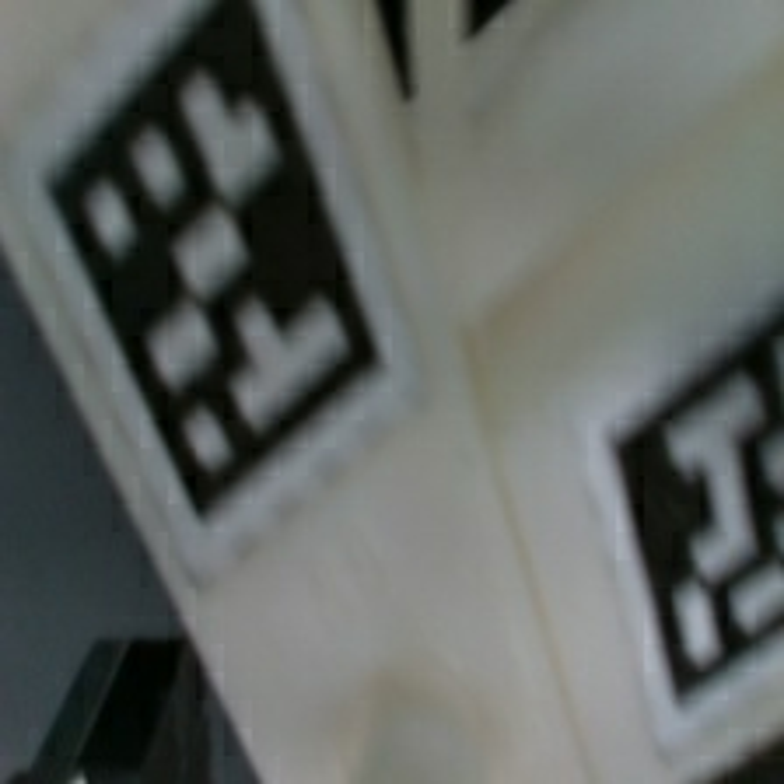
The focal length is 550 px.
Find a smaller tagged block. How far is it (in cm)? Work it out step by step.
Pixel: (232, 302)
Endpoints: (77, 326), (363, 212)
Apparent size = √((363 - 77)² + (326 - 212)²) = 308 px
True size ≈ 2.7 cm
Distance = focal length × true size / apparent size = 550 × 2.7 / 308 = 4.8 cm
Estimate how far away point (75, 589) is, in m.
0.177
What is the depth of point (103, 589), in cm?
17.7
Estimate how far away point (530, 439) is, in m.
0.053
